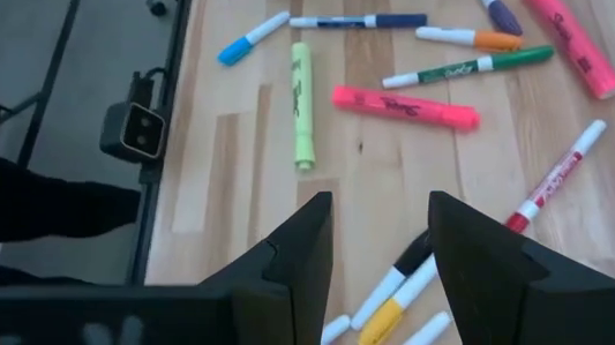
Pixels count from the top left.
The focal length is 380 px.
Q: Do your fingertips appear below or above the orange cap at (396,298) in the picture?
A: above
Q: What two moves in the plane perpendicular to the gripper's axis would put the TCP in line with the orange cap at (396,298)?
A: right by 2.5 centimetres / down by 13.7 centimetres
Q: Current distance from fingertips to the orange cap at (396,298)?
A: 17.5 centimetres
